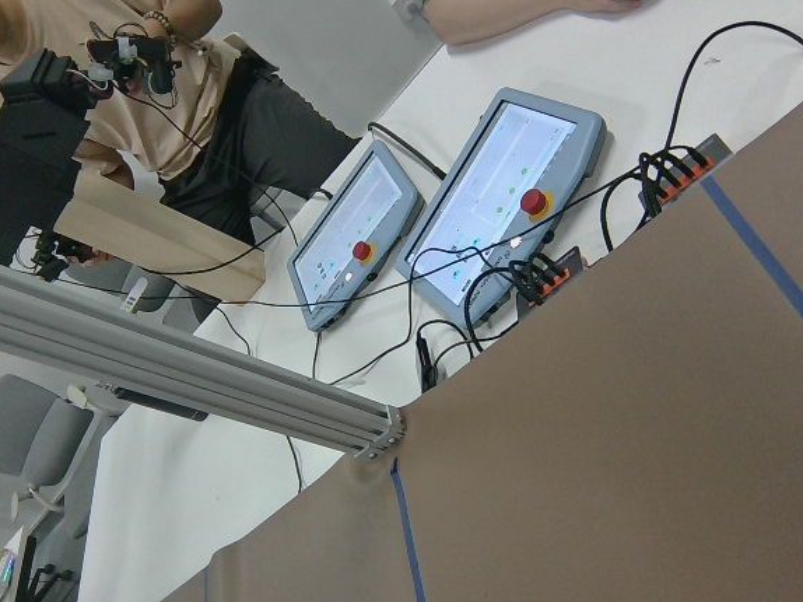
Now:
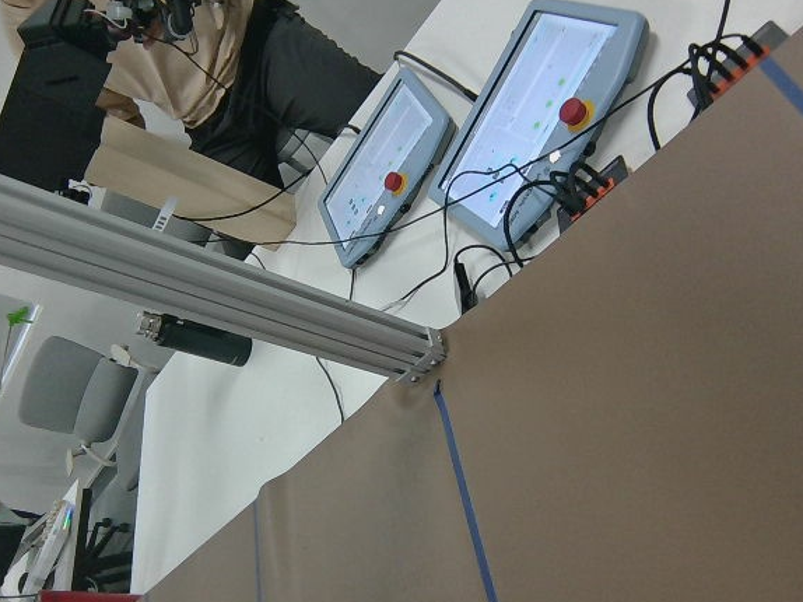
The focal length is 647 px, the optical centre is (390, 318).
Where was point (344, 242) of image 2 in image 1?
[311, 306]
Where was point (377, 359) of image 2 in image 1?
[336, 435]
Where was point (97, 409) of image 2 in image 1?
[48, 452]
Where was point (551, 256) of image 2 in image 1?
[508, 345]
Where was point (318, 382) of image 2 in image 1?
[277, 444]
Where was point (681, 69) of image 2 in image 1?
[633, 174]
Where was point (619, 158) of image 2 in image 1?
[574, 249]
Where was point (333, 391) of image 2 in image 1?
[292, 454]
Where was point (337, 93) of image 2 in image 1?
[312, 155]
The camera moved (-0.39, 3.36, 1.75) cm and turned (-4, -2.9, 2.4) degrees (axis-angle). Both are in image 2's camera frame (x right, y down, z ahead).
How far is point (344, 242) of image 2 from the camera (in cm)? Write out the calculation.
In image 1: (311, 306)
Lens distortion: small
Corrected for the turn = (311, 306) rotated by (4, 2.9, -2.4) degrees = (342, 263)
Parallax in y = 263 − 242 = 21 px
Pixels from centre = 263 − 318 = -55 px
Depth = (focal length × move down − pixels from centre × move ahead) ÷ parallax = (647 × 3.36 − (-55) × 1.75) ÷ 21 = (2173.92 − (-96.25)) ÷ 21 = 2270.17 ÷ 21 = 108.1 cm
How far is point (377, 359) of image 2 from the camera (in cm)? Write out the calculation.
In image 1: (336, 435)
Lens distortion: small
Corrected for the turn = (336, 435) rotated by (4, 2.9, -2.4) degrees = (373, 390)
Parallax in y = 390 − 359 = 31 px
Pixels from centre = 390 − 318 = 72 px
Depth = (focal length × move down − pixels from centre × move ahead) ÷ parallax = (647 × 3.36 − 72 × 1.75) ÷ 31 = (2173.92 − 126) ÷ 31 = 2047.92 ÷ 31 = 66.1 cm
